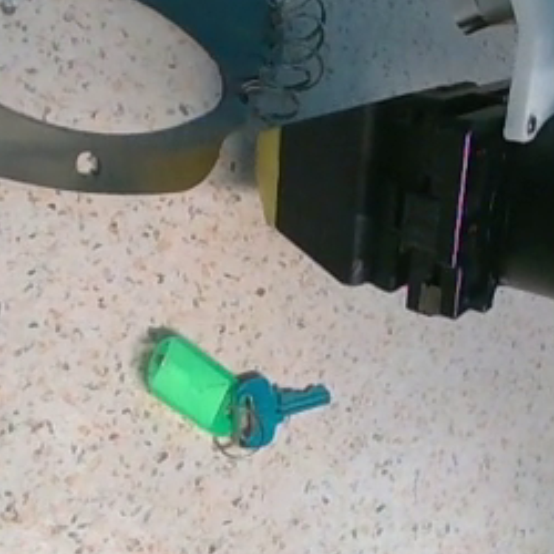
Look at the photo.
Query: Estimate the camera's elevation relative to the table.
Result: The camera is at 24.6 cm.
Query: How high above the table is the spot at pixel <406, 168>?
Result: Its height is 8.3 cm.
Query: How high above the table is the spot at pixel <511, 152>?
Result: Its height is 11.2 cm.
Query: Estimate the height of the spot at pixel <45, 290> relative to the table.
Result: Its height is 0.0 cm.
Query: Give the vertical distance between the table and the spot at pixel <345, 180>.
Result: It's 6.6 cm up.
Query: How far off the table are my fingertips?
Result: The drop is 17.7 cm.
